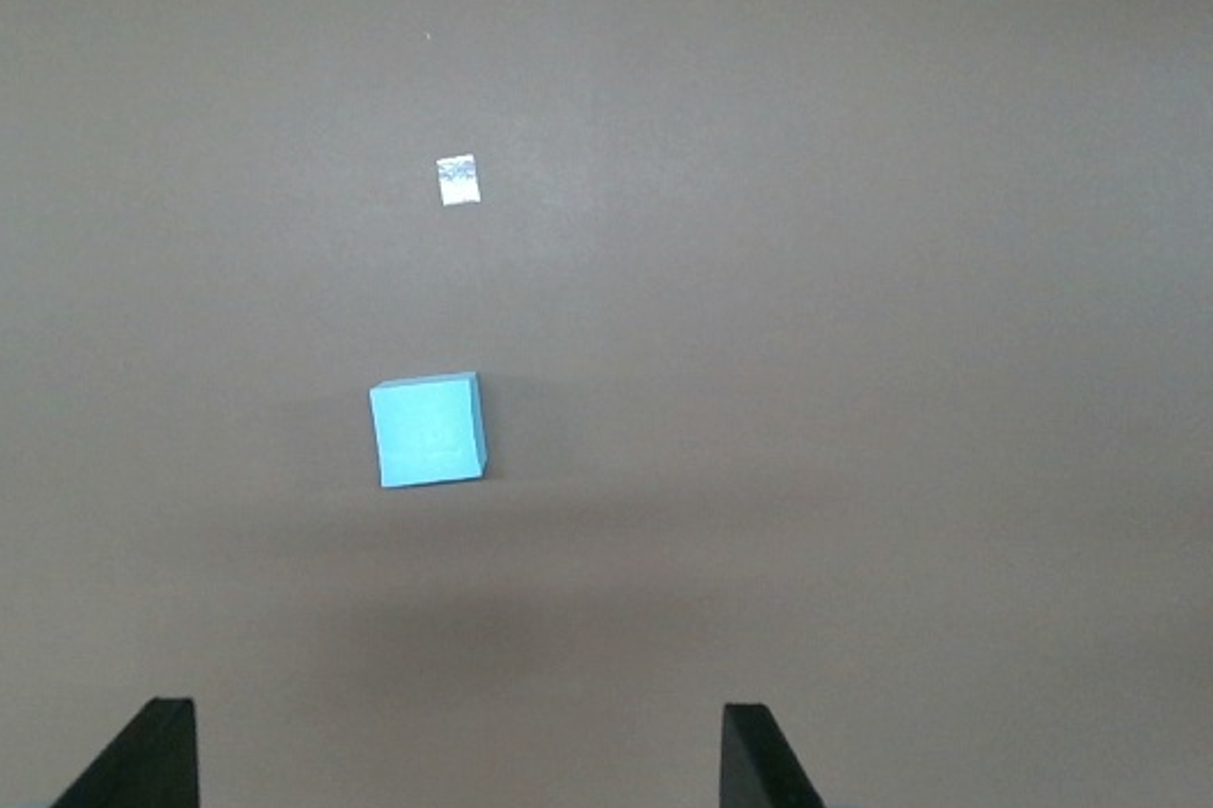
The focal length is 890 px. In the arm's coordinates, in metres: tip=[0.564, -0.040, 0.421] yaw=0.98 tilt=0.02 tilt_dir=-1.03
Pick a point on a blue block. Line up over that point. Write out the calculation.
Blue block: pixel (428, 418)
Where the gripper would land: (510, 408)
Offset right in the image ≈ -0.050 m
Offset up in the image ≈ 0.000 m
Image right, in the arm's axes = (cos(yaw), sin(yaw)) = (cos(0.98), sin(0.98)) = (0.557, 0.830)
Image up, in the arm's axes = (-sin(yaw), cos(yaw)) = (-0.830, 0.557)
Move = offset right * image right + offset up * image up = -0.050 * (0.557, 0.830) + 0.000 * (-0.830, 0.557) = (-0.028, -0.042) m
Goal = tip + move = (0.564, -0.040) + (-0.028, -0.042) = (0.536, -0.082) m
Distance to move = sqrt((-0.028)^2 + (-0.042)^2) = 0.050 m
Already lined up (within 0.02 m)? 0.050 >= 0.02, so no
